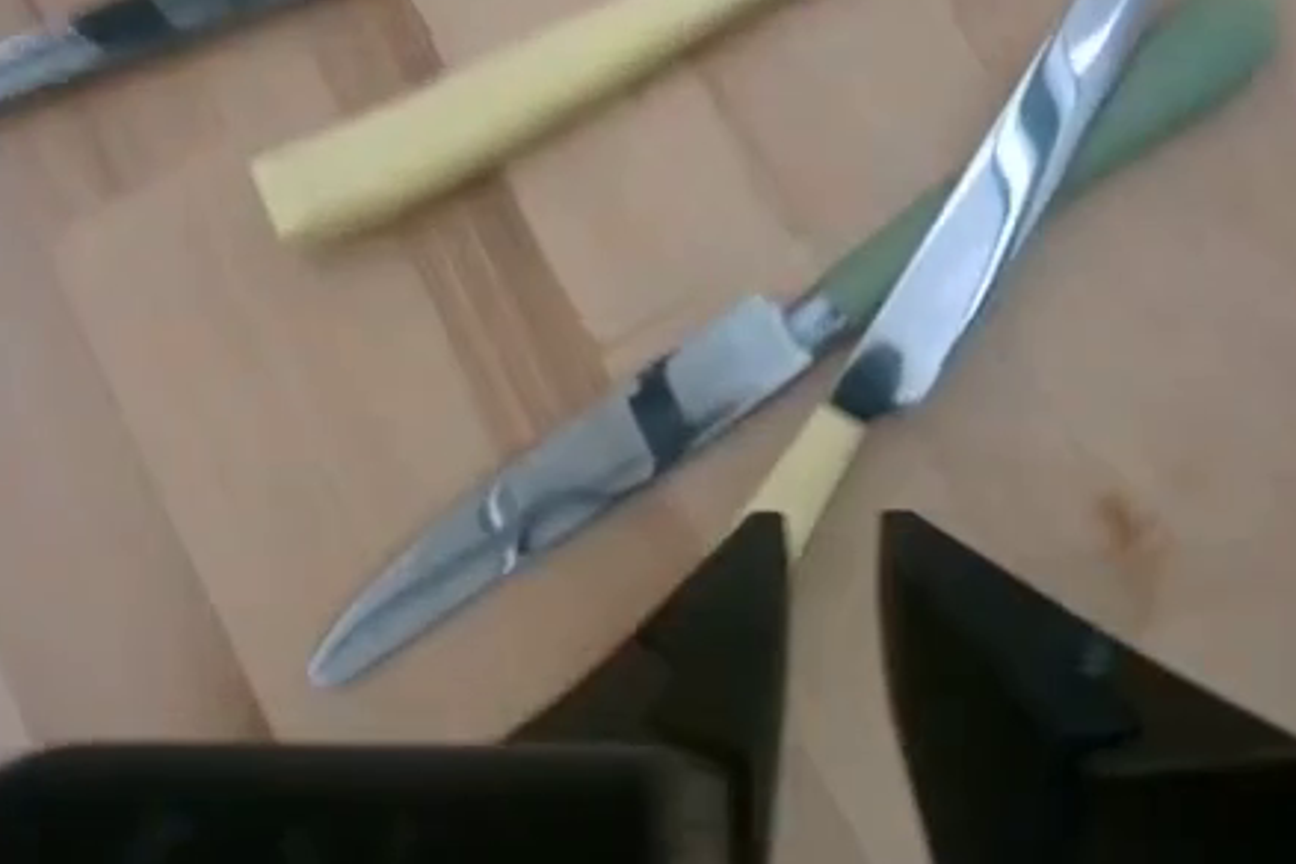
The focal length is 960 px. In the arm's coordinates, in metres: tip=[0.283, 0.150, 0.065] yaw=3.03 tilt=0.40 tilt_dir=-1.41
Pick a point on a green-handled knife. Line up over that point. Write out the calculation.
Green-handled knife: pixel (1176, 51)
Where the gripper would land: (834, 492)
Offset right in the picture ≈ 0.062 m
Offset up in the picture ≈ 0.081 m
Picture right, in the arm's axes = (cos(yaw), sin(yaw)) = (cos(3.03), sin(3.03)) = (-0.994, 0.111)
Picture up, in the arm's axes = (-sin(yaw), cos(yaw)) = (-0.111, -0.994)
Move = offset right × picture right + offset up × picture up = 0.062 × (-0.994, 0.111) + 0.081 × (-0.111, -0.994) = (-0.071, -0.074) m
New position = tip + move = (0.283, 0.150) + (-0.071, -0.074) = (0.212, 0.076) m
Length of the move = √((-0.071)² + (-0.074)²) = 0.103 m
Lined up before moving (within 0.02 m)? 0.103 ≥ 0.02, so no
